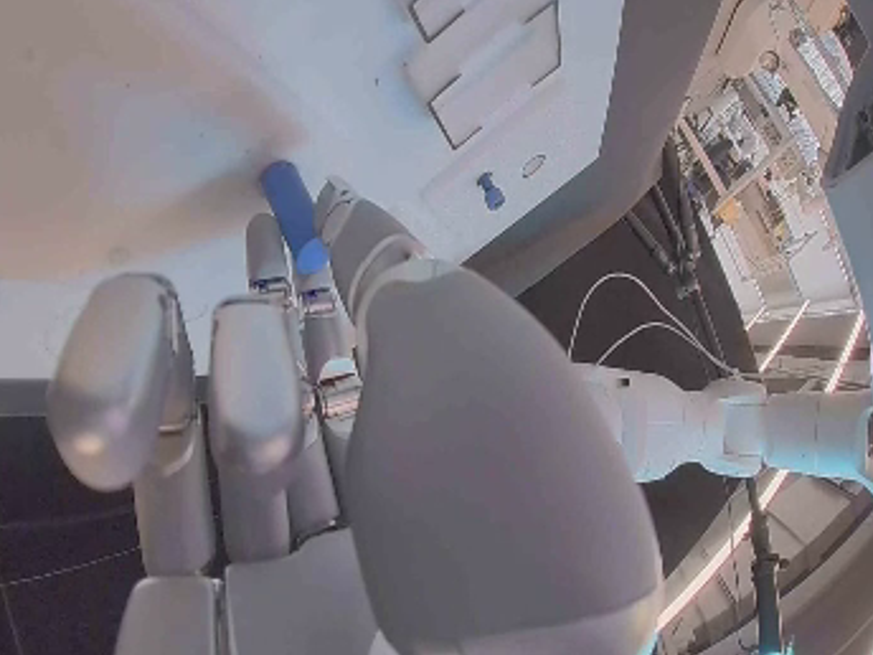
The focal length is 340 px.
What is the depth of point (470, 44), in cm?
12.1
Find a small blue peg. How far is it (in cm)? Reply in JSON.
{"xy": [293, 211], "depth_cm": 13.0}
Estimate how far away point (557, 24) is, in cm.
12.1
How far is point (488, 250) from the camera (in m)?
0.38
